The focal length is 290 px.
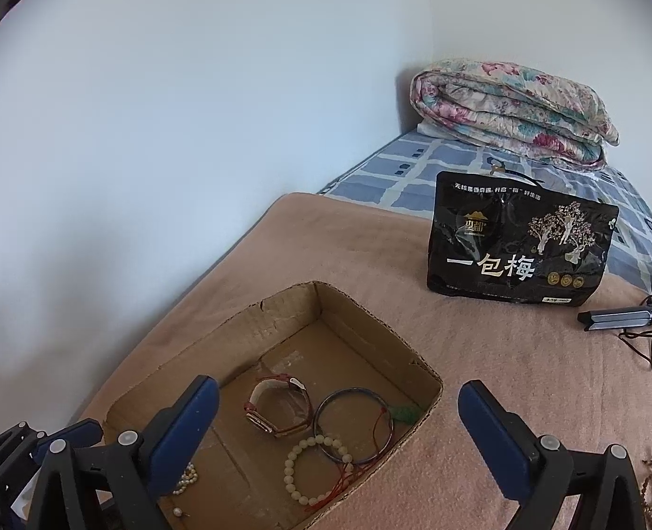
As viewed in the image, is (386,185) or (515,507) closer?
(515,507)

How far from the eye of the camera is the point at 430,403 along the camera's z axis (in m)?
0.202

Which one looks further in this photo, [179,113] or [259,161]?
[259,161]

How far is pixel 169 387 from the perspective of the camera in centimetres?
22.5

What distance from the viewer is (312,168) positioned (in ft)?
1.953

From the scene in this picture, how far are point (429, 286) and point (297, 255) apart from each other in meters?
0.191

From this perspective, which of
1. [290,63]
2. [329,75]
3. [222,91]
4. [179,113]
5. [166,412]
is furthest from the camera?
[329,75]

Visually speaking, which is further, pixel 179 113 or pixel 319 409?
pixel 179 113

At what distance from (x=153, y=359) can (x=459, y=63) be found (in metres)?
1.071

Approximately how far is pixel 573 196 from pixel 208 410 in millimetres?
352

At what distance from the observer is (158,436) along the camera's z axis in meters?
0.064

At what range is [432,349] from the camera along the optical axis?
0.905ft

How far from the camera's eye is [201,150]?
14.37 inches

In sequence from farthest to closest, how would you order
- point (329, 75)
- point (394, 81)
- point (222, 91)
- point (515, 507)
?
point (394, 81) > point (329, 75) > point (222, 91) > point (515, 507)

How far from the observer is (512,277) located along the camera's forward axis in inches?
11.33

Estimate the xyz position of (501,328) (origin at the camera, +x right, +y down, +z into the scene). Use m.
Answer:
(0.199, 0.069, 0.281)

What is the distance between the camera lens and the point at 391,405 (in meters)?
0.229

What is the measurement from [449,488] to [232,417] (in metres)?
0.205

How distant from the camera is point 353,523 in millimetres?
156

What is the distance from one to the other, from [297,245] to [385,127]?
2.045 feet

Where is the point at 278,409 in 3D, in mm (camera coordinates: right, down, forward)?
(-45, 130, 238)

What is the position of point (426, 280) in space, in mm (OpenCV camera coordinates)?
(127, 18, 354)

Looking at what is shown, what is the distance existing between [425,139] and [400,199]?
0.488 metres
